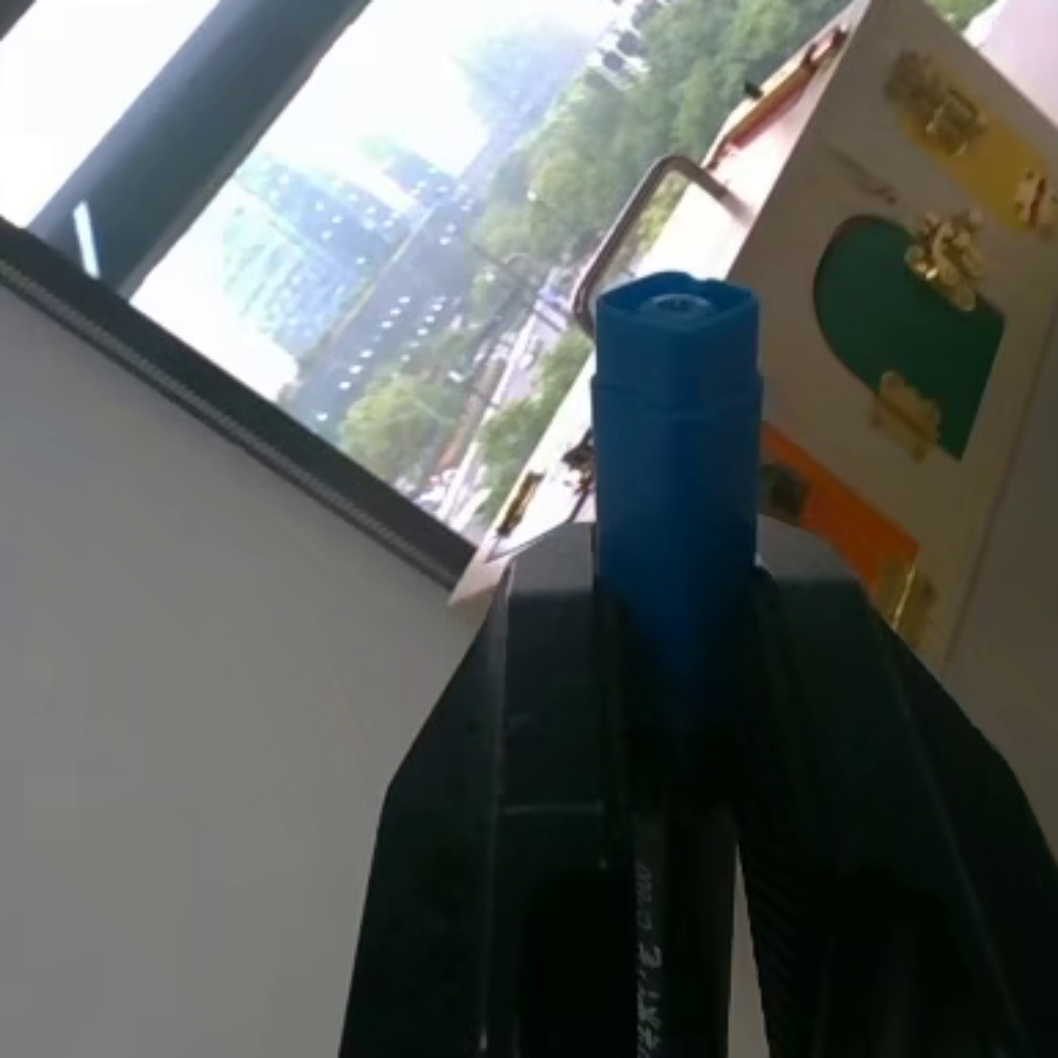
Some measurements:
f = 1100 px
| width of the blue-capped pen | 11 mm |
| object length the blue-capped pen | 34 mm |
| sensor-to-blue-capped pen distance | 76 mm |
